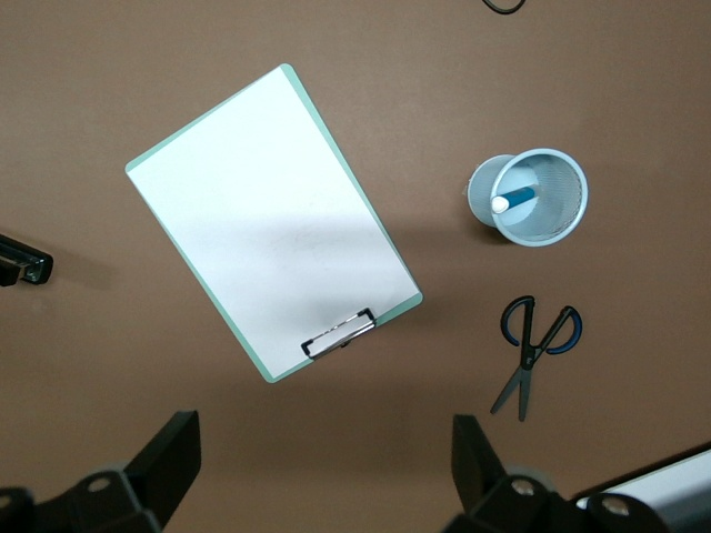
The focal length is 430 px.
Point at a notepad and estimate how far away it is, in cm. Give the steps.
Position in the image: (252, 191)
Edges: (206, 114), (343, 343)
Apparent size = √((343 - 206)² + (343 - 114)²) = 267 px
True size ≈ 30.6 cm
Distance = focal length × true size / apparent size = 430 × 30.6 / 267 = 49.3 cm
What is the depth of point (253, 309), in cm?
51.8
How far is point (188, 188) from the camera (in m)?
0.489
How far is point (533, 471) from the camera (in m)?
0.563
